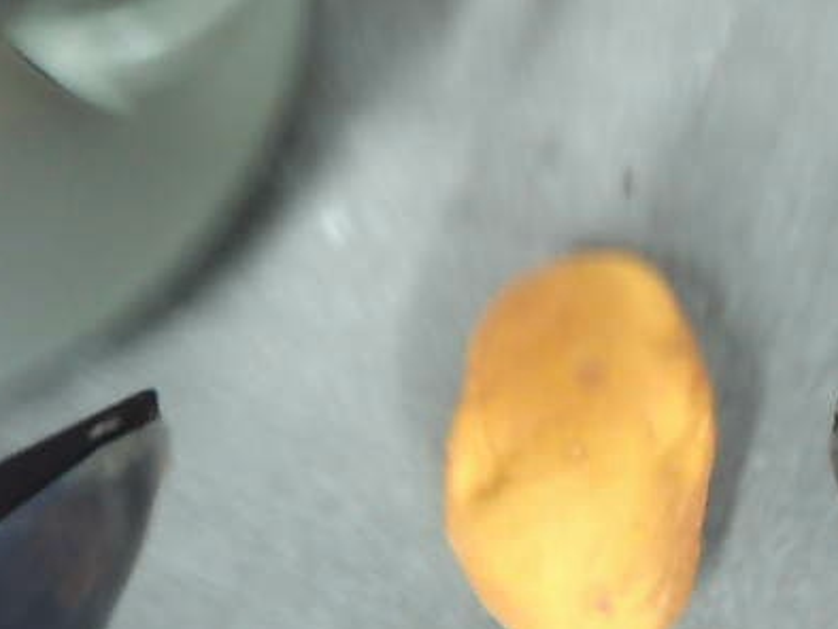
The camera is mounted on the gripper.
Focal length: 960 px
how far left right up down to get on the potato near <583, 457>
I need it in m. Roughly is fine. 0.02 to the right / 0.05 down
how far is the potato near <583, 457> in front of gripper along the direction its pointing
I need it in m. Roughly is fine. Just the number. 0.06
